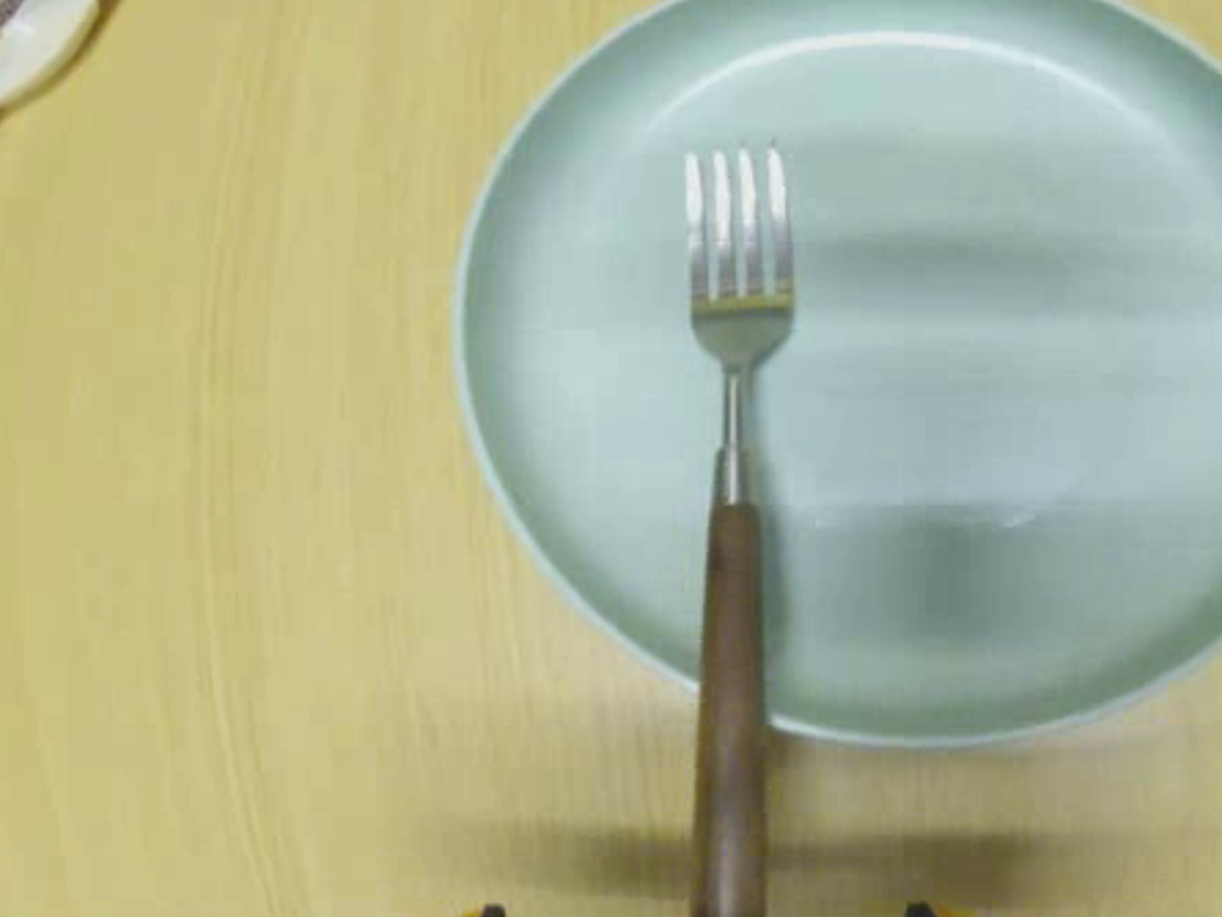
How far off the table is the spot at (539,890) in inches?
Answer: Its height is 0.0 in.
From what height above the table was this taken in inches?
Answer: It's 7.9 in up.
